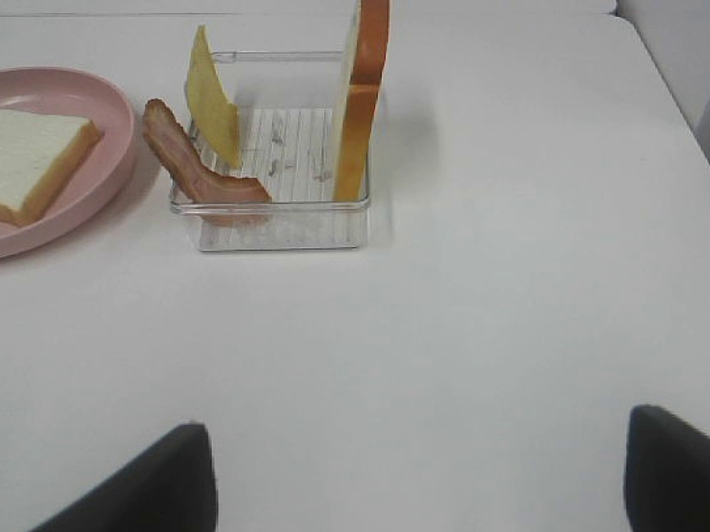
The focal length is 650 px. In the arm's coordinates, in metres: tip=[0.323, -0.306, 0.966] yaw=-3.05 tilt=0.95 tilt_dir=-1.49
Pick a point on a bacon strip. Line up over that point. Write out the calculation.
Bacon strip: at (205, 186)
Spot straight below the gripper: below the image
Gap right in the image ~ -0.127 m
Gap up in the image ~ 0.269 m
Image right, in the arm's axes = (cos(yaw), sin(yaw)) = (cos(-3.05), sin(-3.05)) = (-0.996, -0.091)
Image up, in the arm's axes = (-sin(yaw), cos(yaw)) = (0.091, -0.996)
Move = gap right * image right + gap up * image up = -0.127 * (-0.996, -0.091) + 0.269 * (0.091, -0.996) = (0.151, -0.256) m
New position = tip + move = (0.323, -0.306) + (0.151, -0.256) = (0.474, -0.562) m
Distance to move = sqrt(0.151**2 + (-0.256)**2) = 0.297 m
Lined up to begin with (within 0.02 m)? 0.297 >= 0.02, so no
